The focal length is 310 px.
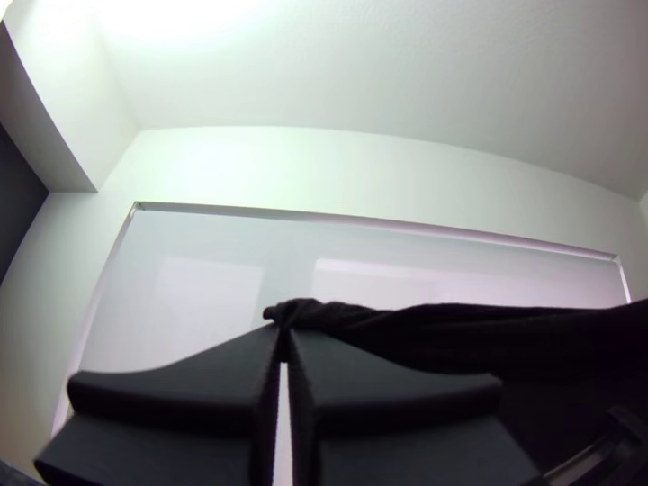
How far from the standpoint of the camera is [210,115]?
1.029 m

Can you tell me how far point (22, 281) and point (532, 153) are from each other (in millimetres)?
1925

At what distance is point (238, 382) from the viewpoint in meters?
0.049

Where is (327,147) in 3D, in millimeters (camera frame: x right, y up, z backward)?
(15, 319, -1004)

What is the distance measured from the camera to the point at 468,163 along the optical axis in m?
0.969

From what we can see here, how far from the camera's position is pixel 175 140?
3.508 feet

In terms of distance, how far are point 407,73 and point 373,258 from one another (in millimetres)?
556

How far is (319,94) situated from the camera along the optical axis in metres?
0.919

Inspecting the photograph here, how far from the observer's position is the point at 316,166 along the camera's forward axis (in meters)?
0.957

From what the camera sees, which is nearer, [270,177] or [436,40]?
[436,40]

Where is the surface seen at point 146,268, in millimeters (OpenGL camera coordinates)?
(-503, -73, -778)

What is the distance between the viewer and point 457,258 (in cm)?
80.2

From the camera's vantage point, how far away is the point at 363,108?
93.7 cm

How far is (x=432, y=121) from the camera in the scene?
0.931m

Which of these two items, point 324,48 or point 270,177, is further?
point 270,177

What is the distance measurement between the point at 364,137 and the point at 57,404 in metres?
1.286

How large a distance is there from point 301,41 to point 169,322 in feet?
2.825

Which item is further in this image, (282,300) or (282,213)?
(282,213)

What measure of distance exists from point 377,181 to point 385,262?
0.264 meters

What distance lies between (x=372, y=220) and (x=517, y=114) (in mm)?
631

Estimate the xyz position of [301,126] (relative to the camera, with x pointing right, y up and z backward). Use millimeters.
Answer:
(-70, 409, -1036)
